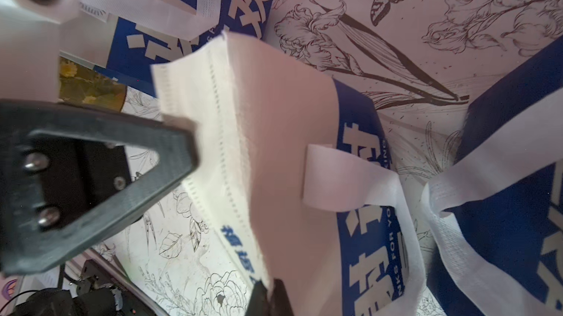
Need the left-right offset of the bag at (533, 240) wrt the fingertips. Answer: It comes to 14.8 centimeters right.
What is the projected distance from the fingertips to the bag at (533, 240) along the approach direction? Answer: About 4.4 centimeters.
